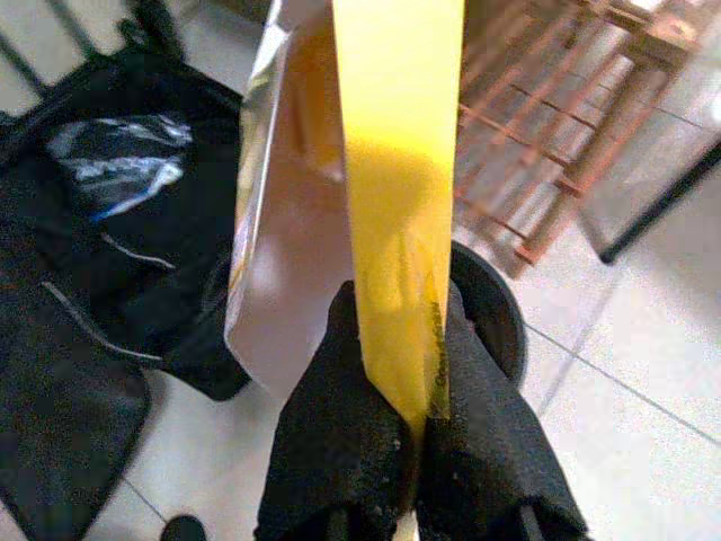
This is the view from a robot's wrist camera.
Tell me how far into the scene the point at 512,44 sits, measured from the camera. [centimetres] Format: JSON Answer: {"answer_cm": 56.0}
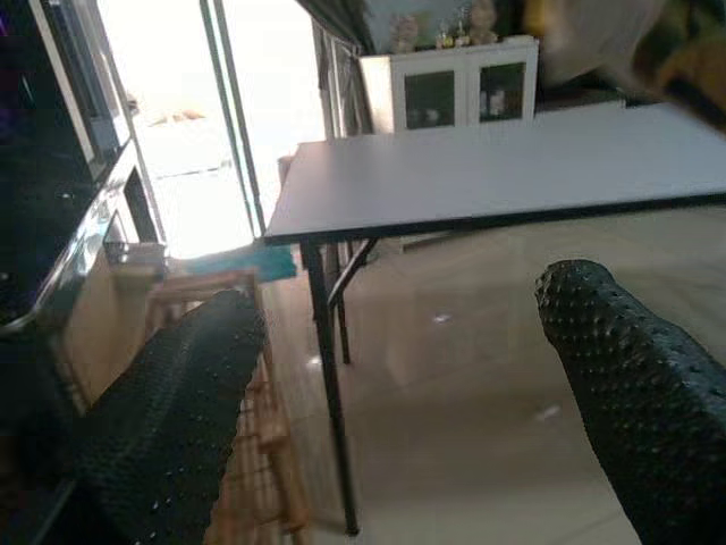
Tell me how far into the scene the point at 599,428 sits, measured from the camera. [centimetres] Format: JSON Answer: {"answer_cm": 7.7}
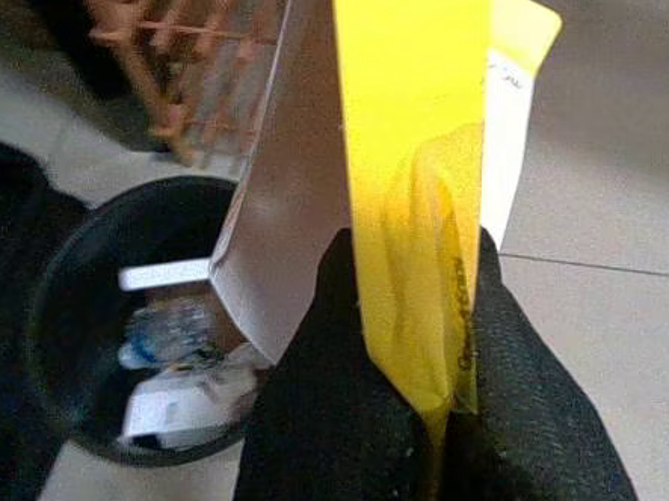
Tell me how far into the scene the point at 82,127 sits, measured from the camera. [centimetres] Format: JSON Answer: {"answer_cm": 85.4}
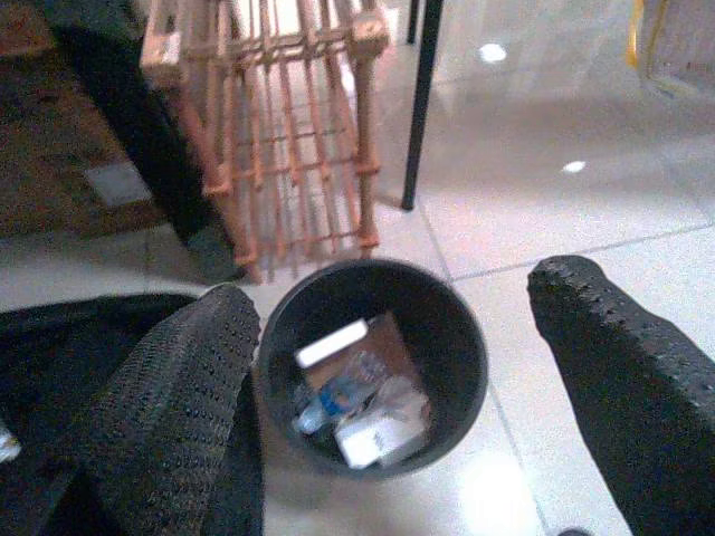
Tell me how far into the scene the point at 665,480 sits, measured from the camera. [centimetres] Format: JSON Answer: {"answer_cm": 6.3}
